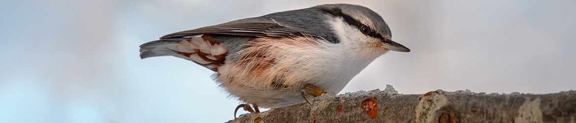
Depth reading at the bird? 20.0 cm
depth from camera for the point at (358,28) 21.6 cm
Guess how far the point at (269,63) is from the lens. 20.2 cm
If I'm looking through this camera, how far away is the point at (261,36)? 20.9 cm
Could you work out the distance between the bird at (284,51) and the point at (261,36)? 1.7 cm
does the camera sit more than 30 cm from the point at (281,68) no
